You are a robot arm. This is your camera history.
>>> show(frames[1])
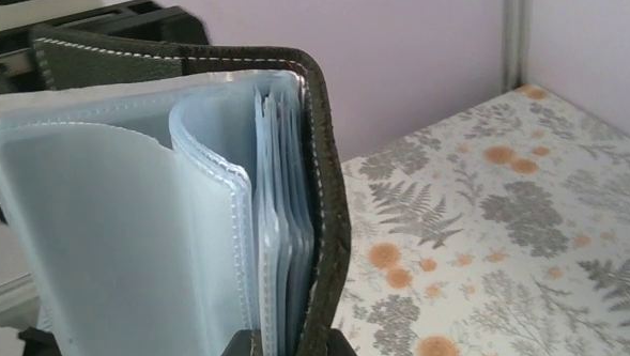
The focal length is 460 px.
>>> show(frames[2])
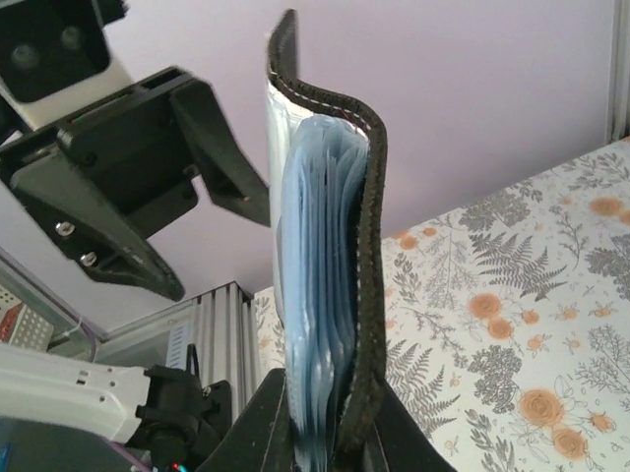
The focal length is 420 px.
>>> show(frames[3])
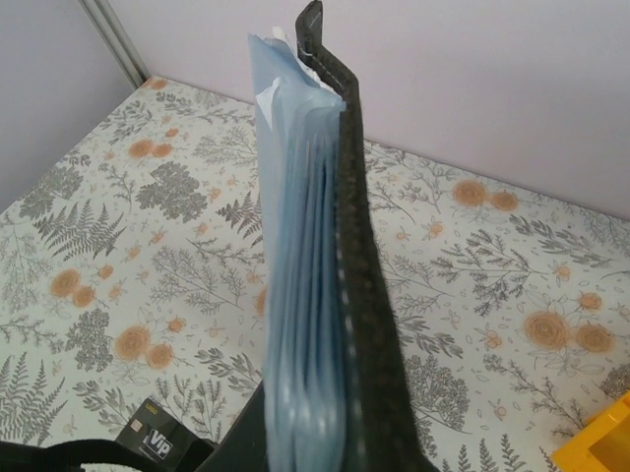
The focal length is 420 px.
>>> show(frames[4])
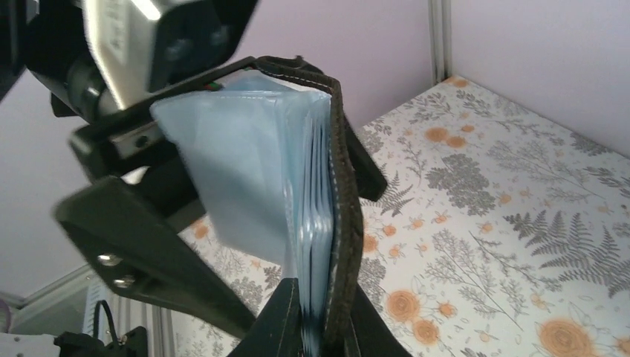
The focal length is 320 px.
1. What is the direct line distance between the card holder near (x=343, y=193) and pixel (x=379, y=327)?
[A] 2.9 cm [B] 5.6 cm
[A]
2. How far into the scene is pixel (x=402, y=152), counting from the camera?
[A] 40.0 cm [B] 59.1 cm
[B]
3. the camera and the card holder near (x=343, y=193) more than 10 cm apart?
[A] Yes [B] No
[B]
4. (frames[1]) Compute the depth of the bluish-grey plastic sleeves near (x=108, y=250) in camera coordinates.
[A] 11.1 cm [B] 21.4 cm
[A]
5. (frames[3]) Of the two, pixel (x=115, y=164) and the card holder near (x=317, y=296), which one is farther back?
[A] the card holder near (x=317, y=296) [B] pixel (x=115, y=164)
[B]
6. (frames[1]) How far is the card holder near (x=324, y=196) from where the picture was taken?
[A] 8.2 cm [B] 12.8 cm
[A]
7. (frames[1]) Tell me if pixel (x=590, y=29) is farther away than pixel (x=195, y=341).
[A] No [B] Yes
[B]
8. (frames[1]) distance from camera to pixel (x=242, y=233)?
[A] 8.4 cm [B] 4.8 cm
[A]
